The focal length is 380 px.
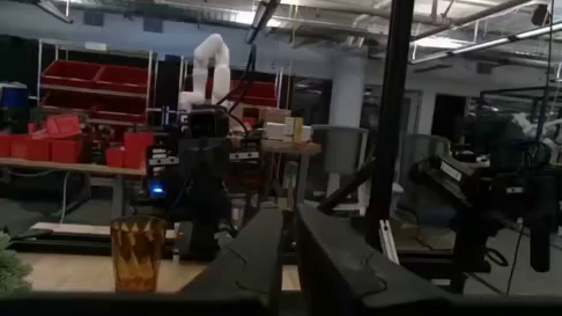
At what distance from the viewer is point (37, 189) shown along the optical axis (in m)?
2.96

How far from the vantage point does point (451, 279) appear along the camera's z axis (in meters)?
0.85

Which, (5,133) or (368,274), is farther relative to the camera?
(5,133)

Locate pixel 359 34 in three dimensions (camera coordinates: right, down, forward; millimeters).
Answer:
(933, -1489, 4566)

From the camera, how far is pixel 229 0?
4.25m

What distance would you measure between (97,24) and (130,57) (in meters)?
0.54

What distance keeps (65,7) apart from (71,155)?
297.3 cm

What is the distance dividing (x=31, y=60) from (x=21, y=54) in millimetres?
130

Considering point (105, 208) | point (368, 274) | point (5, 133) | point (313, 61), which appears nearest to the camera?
point (368, 274)

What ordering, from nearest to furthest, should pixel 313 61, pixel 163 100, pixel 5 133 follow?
pixel 5 133 < pixel 163 100 < pixel 313 61

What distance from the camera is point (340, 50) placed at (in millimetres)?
4603

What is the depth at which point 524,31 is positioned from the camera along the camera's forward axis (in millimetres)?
4095

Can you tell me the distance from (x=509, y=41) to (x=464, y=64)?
0.49 m

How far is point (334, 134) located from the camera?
2.89 metres

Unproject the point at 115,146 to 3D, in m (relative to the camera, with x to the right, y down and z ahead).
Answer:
(-1.028, -0.071, 2.259)

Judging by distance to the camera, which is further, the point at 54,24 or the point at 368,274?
the point at 54,24

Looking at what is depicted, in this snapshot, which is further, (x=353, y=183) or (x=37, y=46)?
(x=37, y=46)

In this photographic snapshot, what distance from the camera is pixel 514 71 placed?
180.49 inches

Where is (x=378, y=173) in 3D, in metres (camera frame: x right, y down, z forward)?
(0.202, 0.032, 0.794)

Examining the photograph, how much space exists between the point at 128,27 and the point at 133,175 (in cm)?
287.5

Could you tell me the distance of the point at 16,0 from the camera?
4074 millimetres

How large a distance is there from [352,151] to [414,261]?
6.992ft

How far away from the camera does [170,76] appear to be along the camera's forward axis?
4044mm
